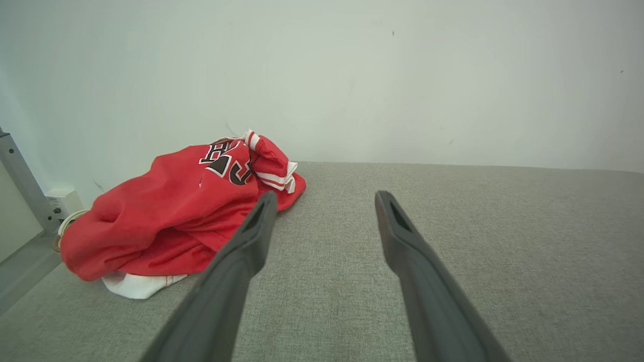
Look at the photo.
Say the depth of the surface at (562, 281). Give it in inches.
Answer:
8 in
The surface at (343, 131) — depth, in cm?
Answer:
62 cm
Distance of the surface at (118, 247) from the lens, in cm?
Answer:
20 cm
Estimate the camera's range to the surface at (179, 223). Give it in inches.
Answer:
8 in
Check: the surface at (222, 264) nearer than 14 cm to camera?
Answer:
yes
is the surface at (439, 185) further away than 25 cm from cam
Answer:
yes
